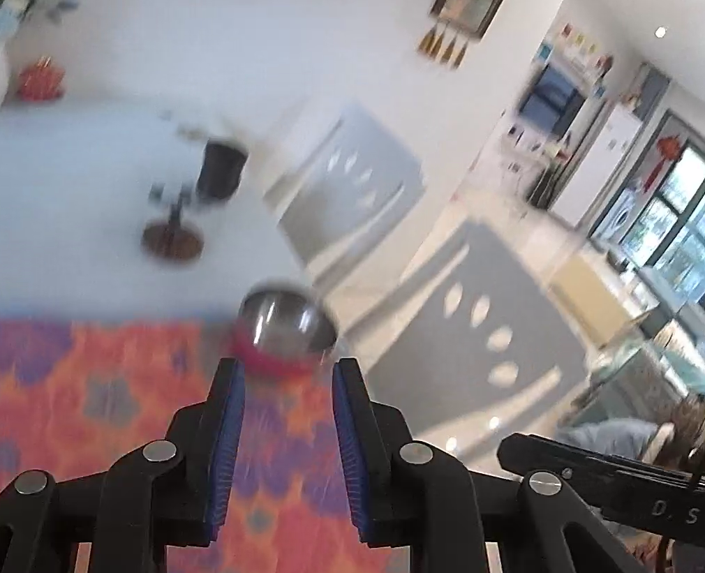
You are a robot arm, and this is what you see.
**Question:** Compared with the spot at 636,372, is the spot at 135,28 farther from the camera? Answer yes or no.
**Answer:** no

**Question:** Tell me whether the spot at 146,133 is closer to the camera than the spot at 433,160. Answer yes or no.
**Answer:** yes

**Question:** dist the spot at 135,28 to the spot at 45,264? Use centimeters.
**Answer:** approximately 62.7 cm

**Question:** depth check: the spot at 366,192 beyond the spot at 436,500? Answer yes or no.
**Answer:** yes

